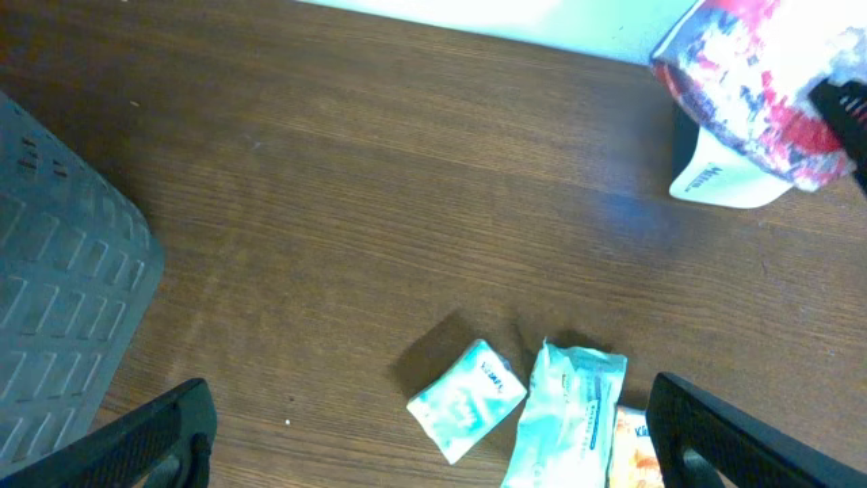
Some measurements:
Can u tell how long the packet seen at (x=465, y=404) is
Report lengths in cm. -> 7.7cm.
How much is the width of the packet seen at (x=465, y=404)? Report lengths in cm. -> 5.2cm.
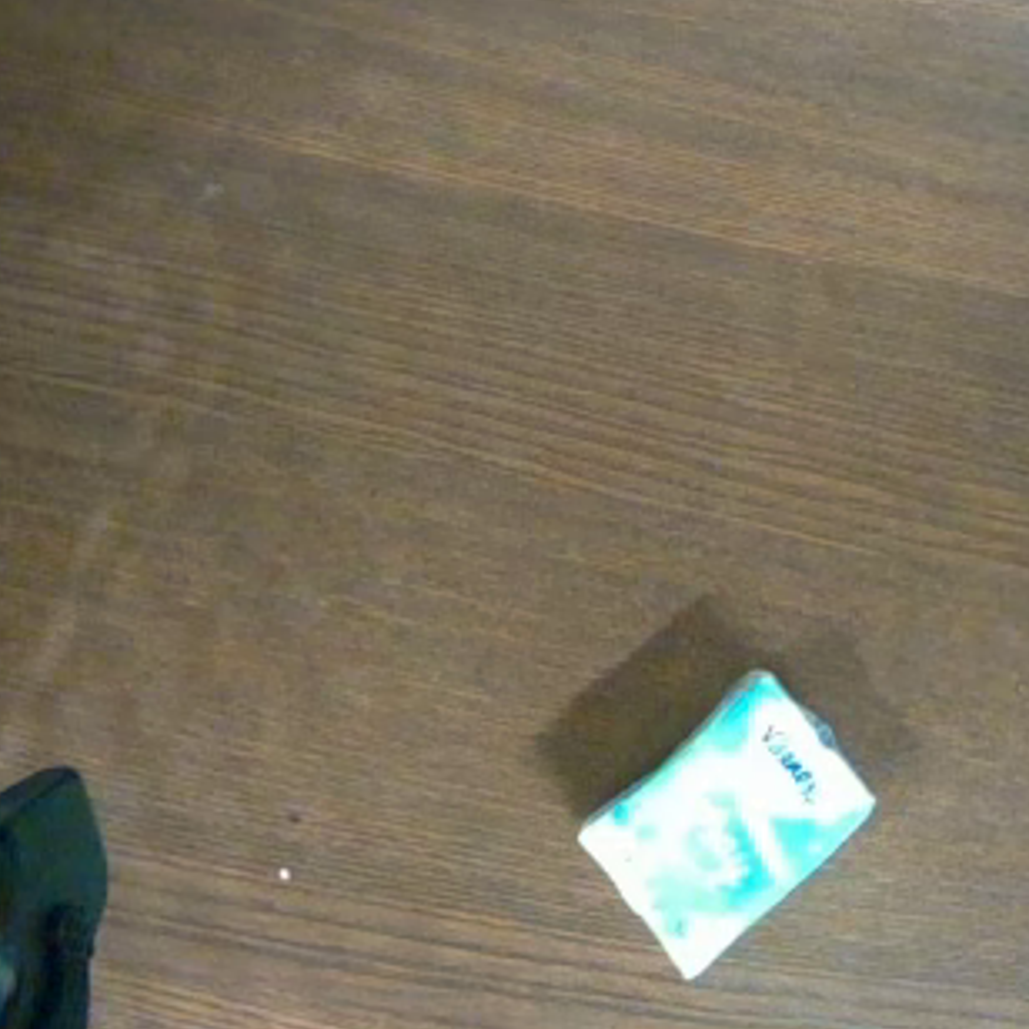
Can u tell how long the small teal-and-white pack is
Report lengths in cm. -> 7.6cm.
How much is the width of the small teal-and-white pack? Report lengths in cm. -> 5.1cm.
